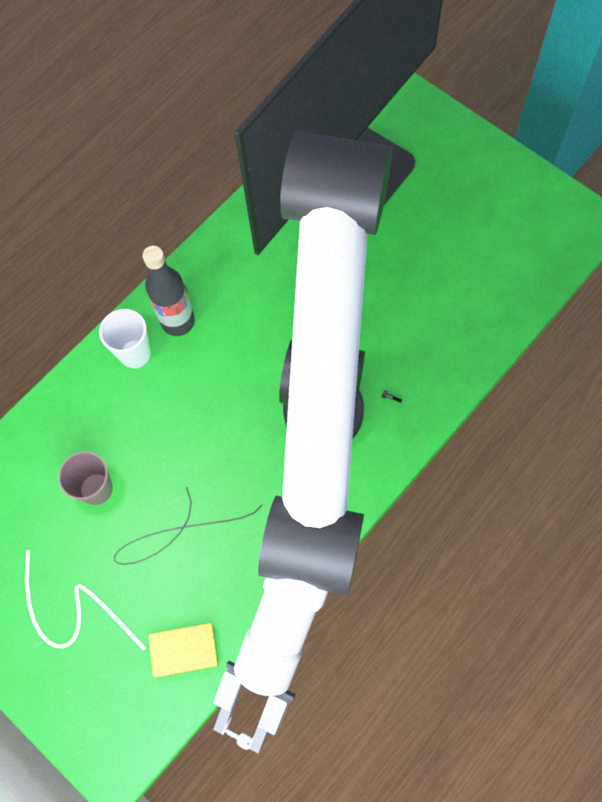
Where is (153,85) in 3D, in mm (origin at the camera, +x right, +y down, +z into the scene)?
(-429, -916, 2617)

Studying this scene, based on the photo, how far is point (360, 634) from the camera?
2066 mm

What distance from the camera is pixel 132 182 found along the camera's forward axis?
2506 millimetres

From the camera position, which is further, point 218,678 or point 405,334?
point 405,334

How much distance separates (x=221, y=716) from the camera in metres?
1.166

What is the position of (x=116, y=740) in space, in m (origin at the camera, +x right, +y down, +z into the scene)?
(-0.273, 0.502, 1.332)

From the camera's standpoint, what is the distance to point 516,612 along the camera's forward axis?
207.1cm

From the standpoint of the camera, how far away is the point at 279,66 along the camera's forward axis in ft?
8.611

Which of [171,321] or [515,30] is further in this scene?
[515,30]

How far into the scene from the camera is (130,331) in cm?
152.3

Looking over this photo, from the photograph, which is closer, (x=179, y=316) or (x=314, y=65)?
(x=314, y=65)

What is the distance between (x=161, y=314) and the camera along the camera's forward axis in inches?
58.19

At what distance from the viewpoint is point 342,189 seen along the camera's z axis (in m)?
0.985

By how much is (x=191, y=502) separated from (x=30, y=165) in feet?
4.874

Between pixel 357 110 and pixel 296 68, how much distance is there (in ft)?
0.931

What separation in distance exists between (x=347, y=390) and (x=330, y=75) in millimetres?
537

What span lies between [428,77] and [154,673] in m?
1.923
